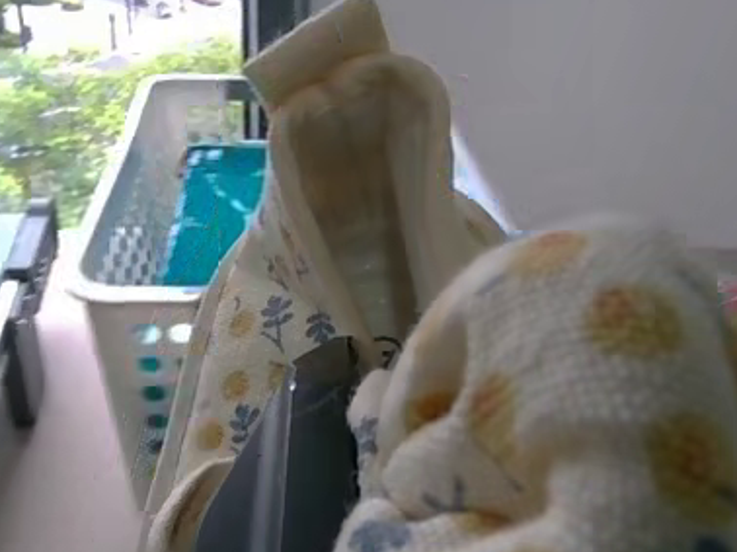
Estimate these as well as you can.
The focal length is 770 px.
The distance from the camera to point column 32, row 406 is 16 inches.
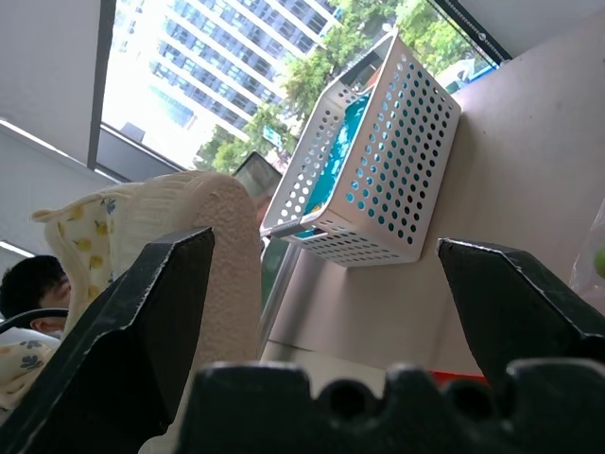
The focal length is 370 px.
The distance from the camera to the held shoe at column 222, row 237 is 5 inches.
